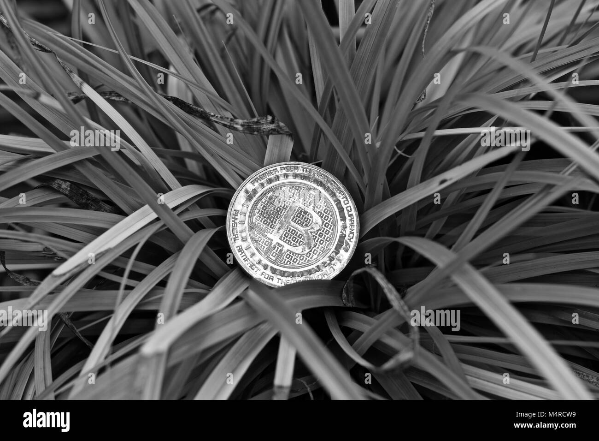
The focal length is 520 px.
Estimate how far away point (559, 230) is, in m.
0.150
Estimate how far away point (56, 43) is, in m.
0.152
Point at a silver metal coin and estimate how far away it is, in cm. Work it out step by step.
Pixel: (292, 224)
Endpoints: (226, 223), (358, 225)
Size in the image = sqrt((358 - 226)**2 + (225 - 223)**2) = 132 px
Real size ~ 4.0 cm
Depth = focal length * real size / size in the image = 520 * 4.0 / 132 = 15.8 cm
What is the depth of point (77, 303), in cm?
14.2
